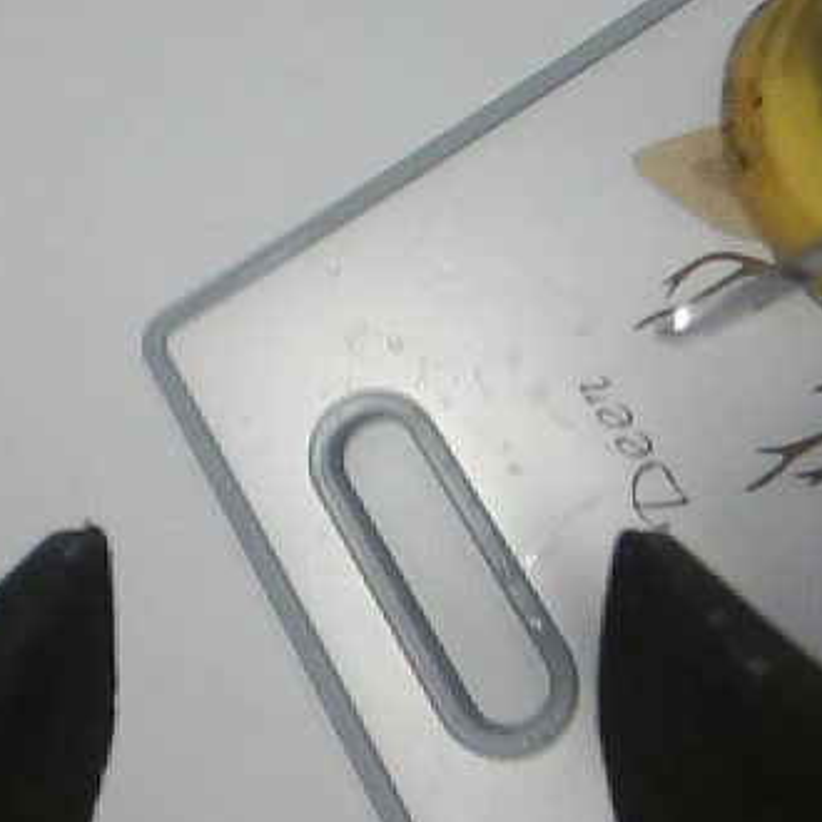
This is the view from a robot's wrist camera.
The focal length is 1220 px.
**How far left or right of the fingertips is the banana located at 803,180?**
right: 11.9 centimetres

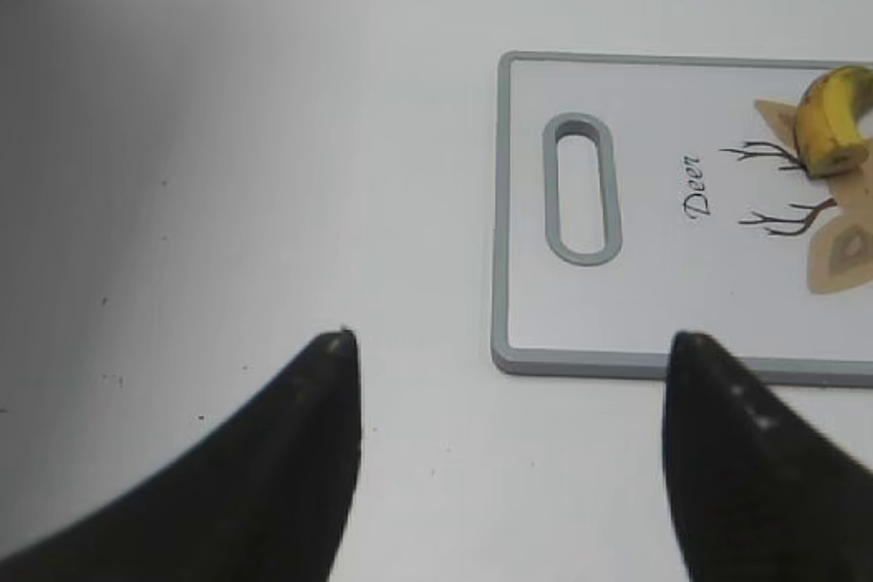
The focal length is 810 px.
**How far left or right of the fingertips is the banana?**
right: 17.7 centimetres

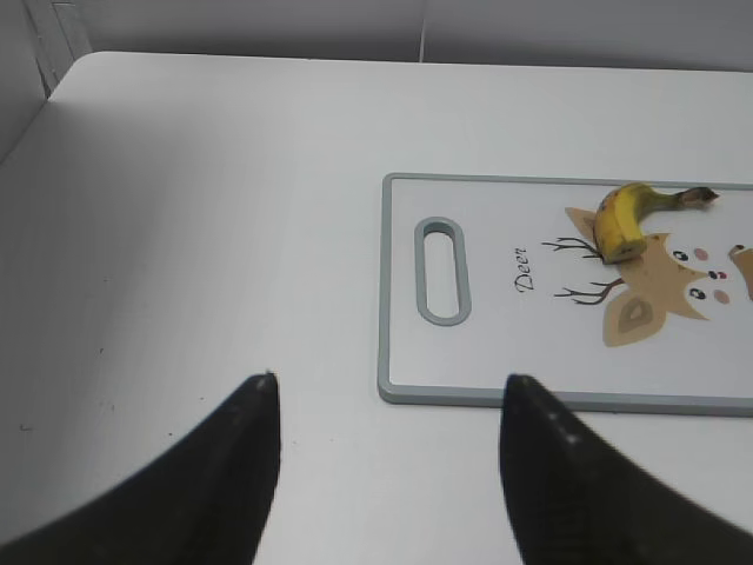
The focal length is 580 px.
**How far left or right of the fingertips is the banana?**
right: 17.9 centimetres

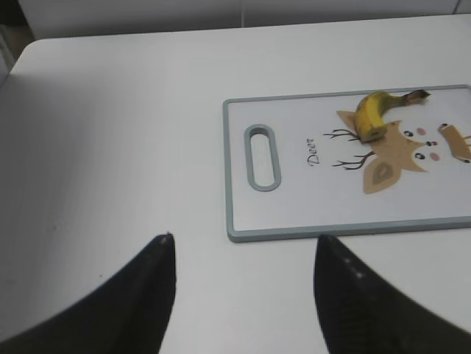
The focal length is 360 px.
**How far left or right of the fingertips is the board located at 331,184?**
right: 10.7 centimetres

